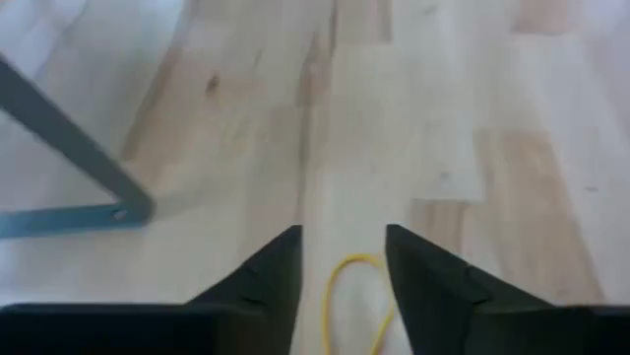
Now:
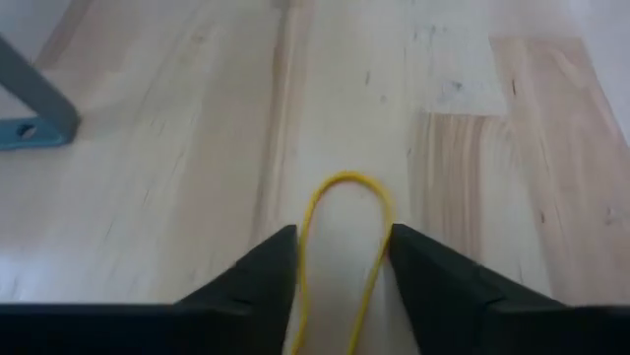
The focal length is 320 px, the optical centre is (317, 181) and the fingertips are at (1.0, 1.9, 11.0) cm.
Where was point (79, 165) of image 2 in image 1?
[155, 241]
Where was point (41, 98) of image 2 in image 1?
[122, 187]
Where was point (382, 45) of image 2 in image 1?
[387, 141]
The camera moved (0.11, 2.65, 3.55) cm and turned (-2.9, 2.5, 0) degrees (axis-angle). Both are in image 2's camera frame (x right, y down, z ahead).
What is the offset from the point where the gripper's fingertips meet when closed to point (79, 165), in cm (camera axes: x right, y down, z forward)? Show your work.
In image 1: (155, 241)
Lens distortion: small
Without the rotation = (155, 241) rotated by (2.9, -2.5, 0) degrees = (138, 226)
Shift in y = 226 − 165 = 61 px
Pixels from centre = 226 − 181 = 45 px
Depth = (focal length × move down − pixels from centre × move ahead) / shift = (320 × 2.65 − 45 × 3.55) / 61 = (848 − 159.75) / 61 = 688.25 / 61 = 11.3 cm
Right of the camera = (x − centre x) × depth / focal length = (79 − 317) × 11.3 / 320 = -8.4 cm
Down from the camera = (y − centre y) × depth / focal length = (165 − 181) × 11.3 / 320 = -0.6 cm
Offset = (right, down, depth) − fingertips = (-8.4, -0.6, 11.3) − (1.0, 1.9, 11.0) = (-9.4, -2.5, 0.3) cm
Between the fingers? no
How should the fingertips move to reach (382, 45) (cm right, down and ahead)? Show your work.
In image 1: (387, 141)
Lens distortion: small
Without the rotation = (387, 141) rotated by (2.9, -2.5, 0) degrees = (373, 125)
Shift in y = 125 − 45 = 80 px
Pixels from centre = 125 − 181 = -56 px
Depth = (focal length × move down − pixels from centre × move ahead) / shift = (320 × 2.65 − (-56) × 3.55) / 80 = (848 − (-198.8)) / 80 = 1046.8 / 80 = 13.1 cm
Right of the camera = (x − centre x) × depth / focal length = (382 − 317) × 13.1 / 320 = 2.7 cm
Down from the camera = (y − centre y) × depth / focal length = (45 − 181) × 13.1 / 320 = -5.6 cm
Offset = (right, down, depth) − fingertips = (2.7, -5.6, 13.1) − (1.0, 1.9, 11.0) = (1.7, -7.5, 2.1) cm
Between the fingers? no
